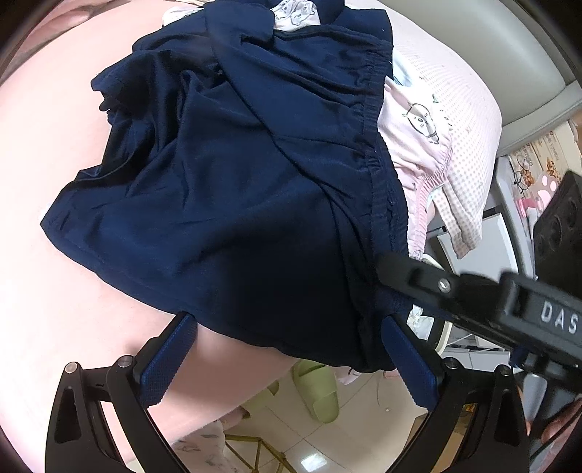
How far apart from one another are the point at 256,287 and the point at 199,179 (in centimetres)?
6.3

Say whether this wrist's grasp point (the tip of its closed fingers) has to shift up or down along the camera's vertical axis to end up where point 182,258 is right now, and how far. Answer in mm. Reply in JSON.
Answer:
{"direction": "up", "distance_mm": 31}

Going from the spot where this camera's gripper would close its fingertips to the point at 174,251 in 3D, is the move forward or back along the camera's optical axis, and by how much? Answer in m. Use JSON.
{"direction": "back", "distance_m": 0.031}

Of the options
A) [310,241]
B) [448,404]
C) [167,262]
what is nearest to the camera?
[448,404]

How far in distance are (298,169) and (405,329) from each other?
9.9 centimetres

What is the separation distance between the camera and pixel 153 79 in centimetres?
9.7

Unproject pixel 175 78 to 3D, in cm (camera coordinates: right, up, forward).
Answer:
(-7.5, 11.4, 10.4)

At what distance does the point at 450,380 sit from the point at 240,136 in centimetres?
15.0

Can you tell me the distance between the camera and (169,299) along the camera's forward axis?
0.332 feet

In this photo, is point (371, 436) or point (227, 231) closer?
point (227, 231)

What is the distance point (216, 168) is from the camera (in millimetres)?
110

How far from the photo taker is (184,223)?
0.105 meters

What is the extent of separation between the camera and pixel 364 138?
0.413 feet

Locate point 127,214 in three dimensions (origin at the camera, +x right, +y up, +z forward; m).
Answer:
(-0.085, 0.019, 0.097)

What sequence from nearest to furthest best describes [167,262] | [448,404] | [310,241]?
[448,404] < [167,262] < [310,241]

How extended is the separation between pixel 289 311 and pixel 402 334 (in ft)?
0.192

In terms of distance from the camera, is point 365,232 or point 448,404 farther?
point 365,232

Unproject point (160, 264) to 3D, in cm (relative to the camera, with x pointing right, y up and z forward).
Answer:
(-6.2, -0.7, 9.7)

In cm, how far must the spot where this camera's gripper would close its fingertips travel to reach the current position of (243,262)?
4.1

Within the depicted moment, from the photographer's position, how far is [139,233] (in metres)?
0.097

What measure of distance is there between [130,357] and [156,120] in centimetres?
12.6

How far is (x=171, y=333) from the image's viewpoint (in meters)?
0.085

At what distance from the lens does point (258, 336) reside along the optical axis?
0.367 ft

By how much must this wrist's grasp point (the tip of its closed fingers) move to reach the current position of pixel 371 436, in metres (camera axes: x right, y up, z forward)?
(0.338, -0.719, 0.506)

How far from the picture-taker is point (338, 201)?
0.121 m

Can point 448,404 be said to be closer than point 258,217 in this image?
Yes

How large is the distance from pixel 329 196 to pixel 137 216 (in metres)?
0.105
